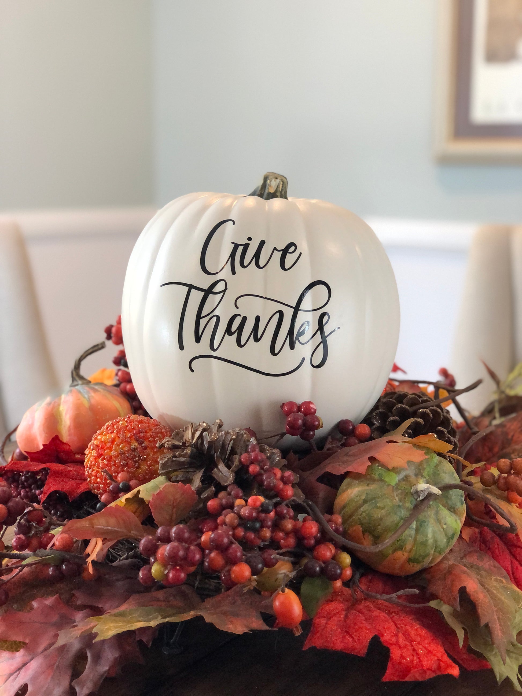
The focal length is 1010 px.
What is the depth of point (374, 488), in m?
0.712
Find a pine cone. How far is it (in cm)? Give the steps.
Pixel: (208, 453)
Endpoints: (161, 456), (278, 450)
Apparent size = √((278 − 161)² + (456 − 450)²) = 117 px
Real size ≈ 8.3 cm
Depth = focal length × real size ÷ apparent size = 1010 × 8.3 ÷ 117 = 71.6 cm
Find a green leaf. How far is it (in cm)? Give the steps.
Pixel: (182, 609)
Endpoints: (76, 627), (270, 606)
Apparent size = √((270 − 76)² + (627 − 606)²) = 195 px
Real size ≈ 12.6 cm
Depth = focal length × real size ÷ apparent size = 1010 × 12.6 ÷ 195 = 65.3 cm
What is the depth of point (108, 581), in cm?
70.7
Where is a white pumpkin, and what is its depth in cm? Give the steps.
Pixel: (257, 310)
Endpoints: (122, 308), (397, 312)
Apparent size = √((397 − 122)² + (312 − 308)²) = 275 px
Real size ≈ 21.3 cm
Depth = focal length × real size ÷ apparent size = 1010 × 21.3 ÷ 275 = 78.2 cm
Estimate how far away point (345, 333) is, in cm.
78.0
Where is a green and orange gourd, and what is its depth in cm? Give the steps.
Pixel: (394, 506)
Endpoints: (336, 513), (464, 511)
Apparent size = √((464 − 336)² + (513 − 511)²) = 128 px
Real size ≈ 9.0 cm
Depth = focal length × real size ÷ apparent size = 1010 × 9.0 ÷ 128 = 71.0 cm
